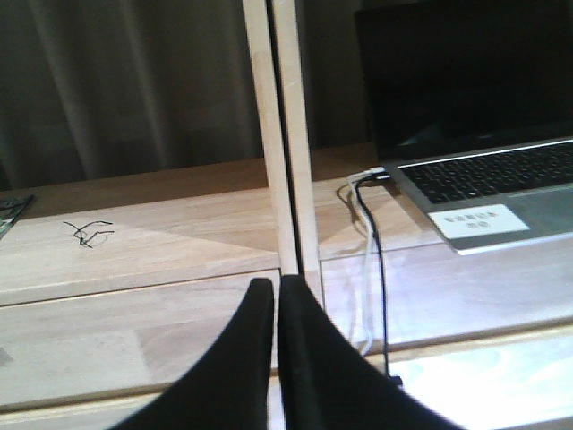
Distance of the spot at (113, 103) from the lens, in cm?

around 76.5 cm

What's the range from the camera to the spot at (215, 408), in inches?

around 2.5 in

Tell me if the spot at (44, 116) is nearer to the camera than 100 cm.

yes

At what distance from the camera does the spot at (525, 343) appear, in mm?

around 551 mm

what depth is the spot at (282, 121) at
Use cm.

around 42.2 cm

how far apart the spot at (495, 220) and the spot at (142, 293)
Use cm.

around 37.1 cm

